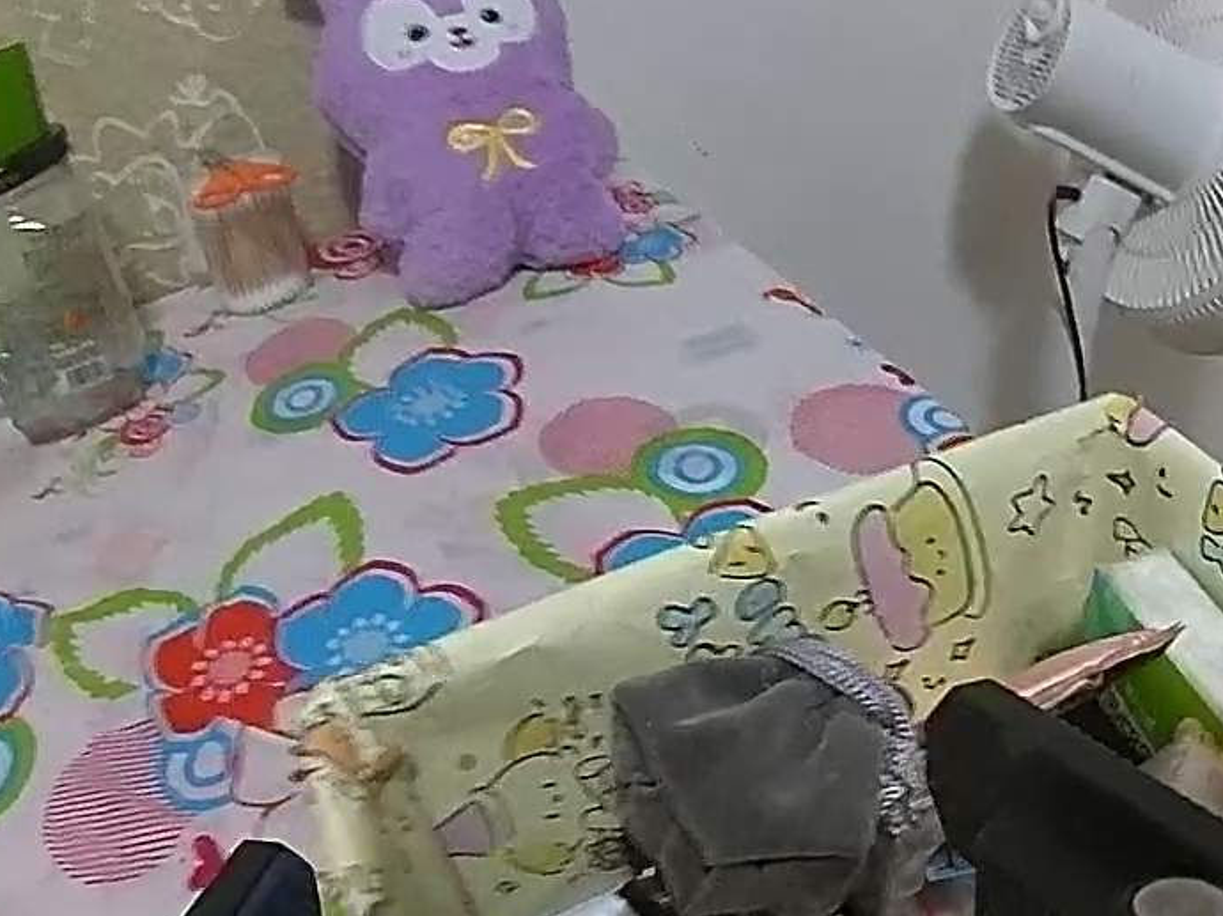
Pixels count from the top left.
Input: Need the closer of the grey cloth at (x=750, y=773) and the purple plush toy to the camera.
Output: The grey cloth.
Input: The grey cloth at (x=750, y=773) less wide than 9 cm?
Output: Yes.
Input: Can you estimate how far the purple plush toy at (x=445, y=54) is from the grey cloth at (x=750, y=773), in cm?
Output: 43.8 cm.
